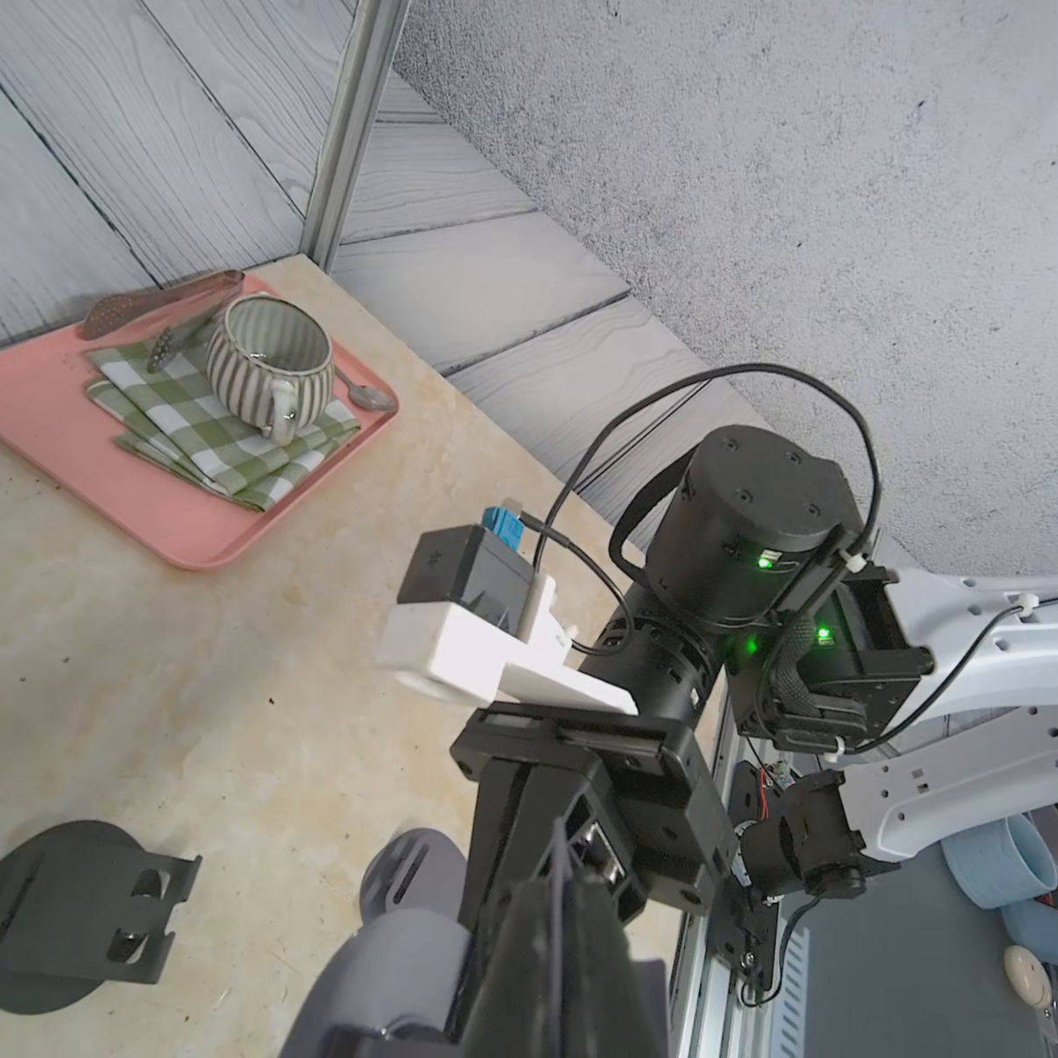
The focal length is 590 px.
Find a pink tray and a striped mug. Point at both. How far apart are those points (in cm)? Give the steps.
Pink tray: pixel (23, 387), depth ~ 43.8 cm
Striped mug: pixel (264, 387), depth ~ 47.7 cm
Gap in the image plane ~ 16.2 cm
Depth gap = 47.7 - 43.8 = 3.9 cm
Distance = sqrt(gap in the image plane**2 + depth gap**2) = sqrt(16.2**2 + 3.9**2) = 16.7 cm
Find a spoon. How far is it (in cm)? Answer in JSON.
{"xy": [370, 398], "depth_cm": 62.0}
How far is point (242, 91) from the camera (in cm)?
51.7
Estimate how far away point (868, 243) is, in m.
0.542
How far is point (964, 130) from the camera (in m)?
0.474
